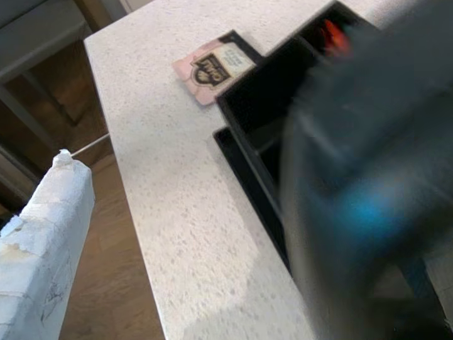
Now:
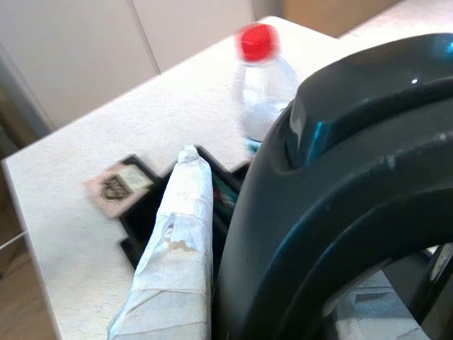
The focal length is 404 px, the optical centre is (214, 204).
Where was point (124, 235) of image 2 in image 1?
[220, 125]
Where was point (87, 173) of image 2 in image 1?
[175, 54]
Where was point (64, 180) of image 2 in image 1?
[148, 62]
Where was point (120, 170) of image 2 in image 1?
[216, 49]
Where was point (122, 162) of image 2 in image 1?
[219, 40]
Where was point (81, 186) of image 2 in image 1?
[168, 68]
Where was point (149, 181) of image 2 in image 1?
[250, 63]
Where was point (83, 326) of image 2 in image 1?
[165, 230]
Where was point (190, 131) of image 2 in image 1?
[306, 3]
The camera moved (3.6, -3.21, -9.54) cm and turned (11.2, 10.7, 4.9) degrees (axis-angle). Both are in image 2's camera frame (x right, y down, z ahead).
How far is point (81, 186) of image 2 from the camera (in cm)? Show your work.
In image 1: (168, 68)
Lens distortion: small
With the camera's turn undone = (168, 68) rotated by (-11.2, -10.7, -4.9) degrees = (84, 155)
Disparity in y = 155 - 186 = -31 px
Pixels from centre = 155 - 204 = -49 px
Depth = (focal length · move down - pixels from centre · move ahead) / disparity = (404 · (-3.21) - (-49) · (-9.54)) / (-31) = (-1296.84 - 467.46) / (-31) = -1764.3 / (-31) = 56.9 cm
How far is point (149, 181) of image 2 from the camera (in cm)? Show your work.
In image 1: (250, 63)
Lens distortion: small
With the camera's turn undone = (250, 63) rotated by (-11.2, -10.7, -4.9) degrees = (166, 147)
Disparity in y = 147 - 181 = -34 px
Pixels from centre = 147 - 204 = -57 px
Depth = (focal length · move down - pixels from centre · move ahead) / disparity = (404 · (-3.21) - (-57) · (-9.54)) / (-34) = (-1296.84 - 543.78) / (-34) = -1840.62 / (-34) = 54.1 cm
